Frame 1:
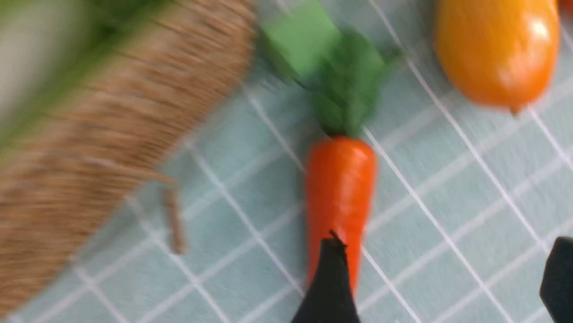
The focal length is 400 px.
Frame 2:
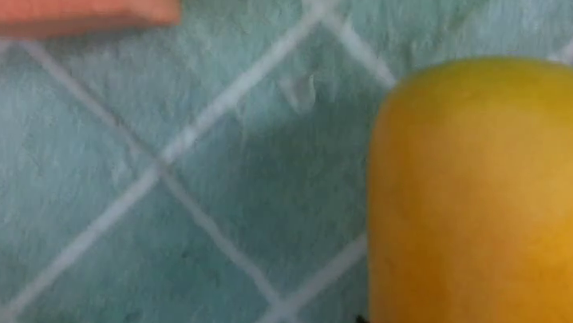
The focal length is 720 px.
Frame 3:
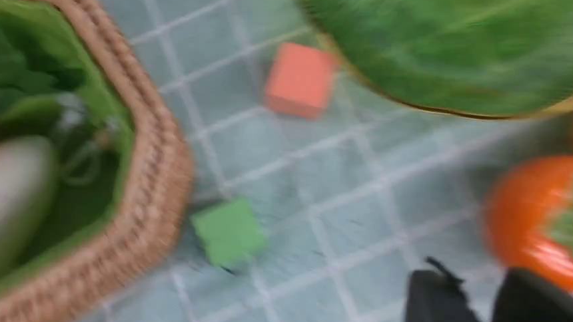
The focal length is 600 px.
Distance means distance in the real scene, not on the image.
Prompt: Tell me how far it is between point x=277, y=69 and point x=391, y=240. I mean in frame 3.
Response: 14.3cm.

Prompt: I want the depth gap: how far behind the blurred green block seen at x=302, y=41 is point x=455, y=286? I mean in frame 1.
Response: 4.5cm.

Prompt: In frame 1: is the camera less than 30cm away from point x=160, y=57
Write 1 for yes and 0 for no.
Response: 1

